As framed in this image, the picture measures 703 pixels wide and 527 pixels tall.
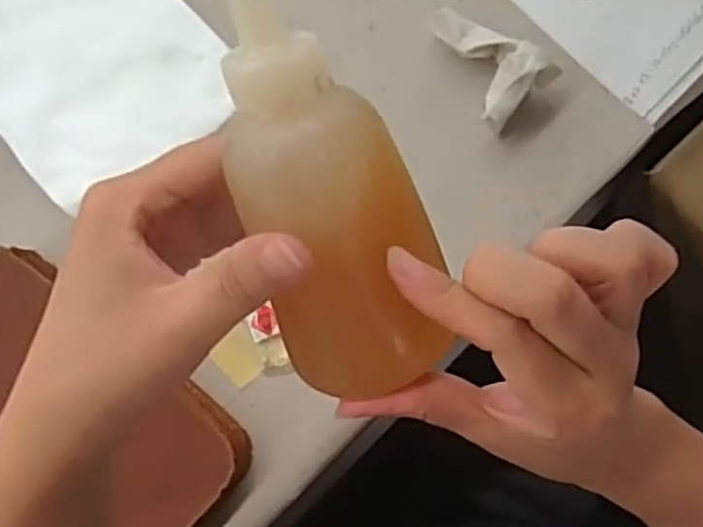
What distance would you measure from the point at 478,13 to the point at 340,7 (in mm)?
90

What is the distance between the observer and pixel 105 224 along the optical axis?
0.828 feet

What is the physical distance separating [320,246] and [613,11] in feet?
1.095

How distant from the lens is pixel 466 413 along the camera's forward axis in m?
0.257

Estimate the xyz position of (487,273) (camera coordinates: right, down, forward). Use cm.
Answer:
(4.4, 0.3, 22.3)

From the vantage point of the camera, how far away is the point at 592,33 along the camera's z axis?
46.0 cm

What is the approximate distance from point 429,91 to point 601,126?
0.112 meters

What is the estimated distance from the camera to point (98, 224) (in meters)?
0.254

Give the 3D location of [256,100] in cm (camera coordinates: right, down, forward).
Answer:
(-2.6, -4.7, 22.3)

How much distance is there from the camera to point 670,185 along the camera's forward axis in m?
0.446

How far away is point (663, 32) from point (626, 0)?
0.032 metres

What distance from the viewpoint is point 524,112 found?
45.2 cm

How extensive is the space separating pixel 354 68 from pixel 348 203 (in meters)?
0.277

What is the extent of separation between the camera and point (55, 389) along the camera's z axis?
259 mm

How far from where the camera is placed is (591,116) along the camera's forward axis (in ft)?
1.458

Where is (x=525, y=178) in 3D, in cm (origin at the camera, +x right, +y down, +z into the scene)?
(11.0, -5.3, 43.8)

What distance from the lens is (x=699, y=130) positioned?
45.4 cm
